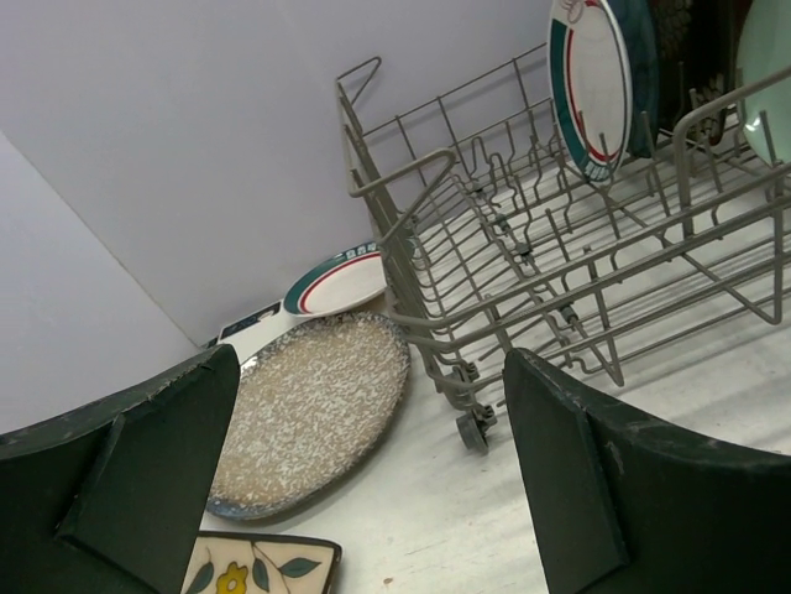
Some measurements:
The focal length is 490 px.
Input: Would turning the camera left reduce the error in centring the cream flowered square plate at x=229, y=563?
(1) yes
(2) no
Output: (1)
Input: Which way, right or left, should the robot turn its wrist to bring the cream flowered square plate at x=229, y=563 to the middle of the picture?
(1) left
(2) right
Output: (1)
